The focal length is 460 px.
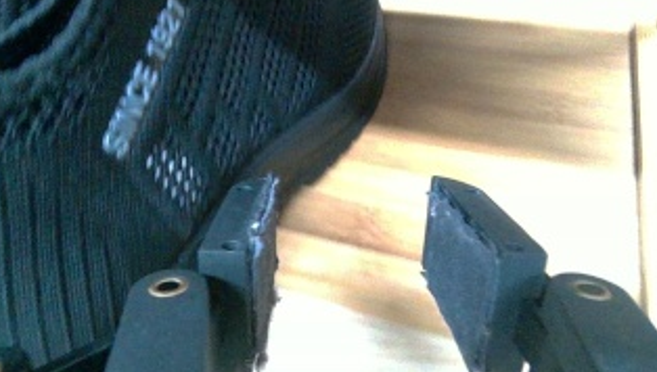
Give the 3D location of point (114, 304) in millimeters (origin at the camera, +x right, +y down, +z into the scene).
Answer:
(-45, 25, 92)

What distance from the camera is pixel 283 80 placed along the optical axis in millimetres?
149

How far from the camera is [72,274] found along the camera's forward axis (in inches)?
3.88

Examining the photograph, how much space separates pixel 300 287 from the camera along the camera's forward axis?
0.160 m

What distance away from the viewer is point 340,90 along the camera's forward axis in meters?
0.177

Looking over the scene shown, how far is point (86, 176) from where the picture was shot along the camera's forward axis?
3.85 inches

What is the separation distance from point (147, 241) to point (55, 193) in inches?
0.91

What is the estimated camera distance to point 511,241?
76 mm

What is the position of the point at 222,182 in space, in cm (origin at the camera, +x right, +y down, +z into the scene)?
(-2.9, -0.1, 12.6)

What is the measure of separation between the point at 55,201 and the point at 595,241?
16.5 cm

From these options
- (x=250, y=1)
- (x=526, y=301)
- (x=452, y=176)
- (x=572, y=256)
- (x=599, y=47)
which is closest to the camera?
(x=526, y=301)

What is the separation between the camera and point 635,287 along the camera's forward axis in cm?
14.8

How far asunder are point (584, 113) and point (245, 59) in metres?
0.147

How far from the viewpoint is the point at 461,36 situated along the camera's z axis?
0.783 feet

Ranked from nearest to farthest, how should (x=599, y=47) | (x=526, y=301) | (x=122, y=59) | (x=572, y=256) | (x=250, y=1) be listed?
(x=526, y=301) → (x=122, y=59) → (x=250, y=1) → (x=572, y=256) → (x=599, y=47)

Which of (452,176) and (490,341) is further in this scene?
(452,176)

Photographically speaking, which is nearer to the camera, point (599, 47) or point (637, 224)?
point (637, 224)

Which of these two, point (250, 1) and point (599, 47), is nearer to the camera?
point (250, 1)

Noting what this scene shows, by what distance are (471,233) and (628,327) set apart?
28 millimetres

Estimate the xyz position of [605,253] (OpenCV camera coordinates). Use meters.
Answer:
(0.095, 0.023, 0.157)

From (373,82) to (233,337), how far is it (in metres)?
0.148

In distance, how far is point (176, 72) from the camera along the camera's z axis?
0.368 ft
